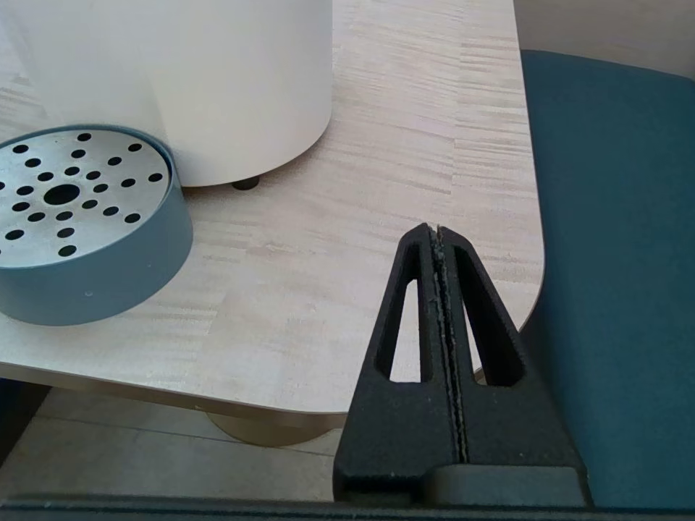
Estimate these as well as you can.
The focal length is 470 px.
Question: Can you tell if the spot at pixel (61, 195) is closer to the camera than the spot at pixel (535, 22)?
Answer: Yes

Question: checking depth order, the spot at pixel (344, 114) or the drip tray near (62, 218) nearer the camera? Tell me briefly.
Answer: The drip tray near (62, 218).

Question: 40 centimetres — is the spot at pixel (609, 165) closer than that to the camera?
Answer: No

Question: Camera distance of the spot at pixel (658, 188)? No need to be exact. Tell me briefly.
Answer: Around 79 centimetres.

Question: Estimate the distance that separates the drip tray near (62, 218) and the spot at pixel (658, 188). No need to be exact. Tell me briefly.
Answer: roughly 89 centimetres

Question: I'm wondering how far the spot at pixel (609, 165) is from the spot at pixel (535, 22). No need to be exact. Tell me briefly.
Answer: Around 53 centimetres, point to point.

Question: distance camera the spot at pixel (285, 96)
No need to be exact. Tell me briefly.
Answer: About 31 centimetres.

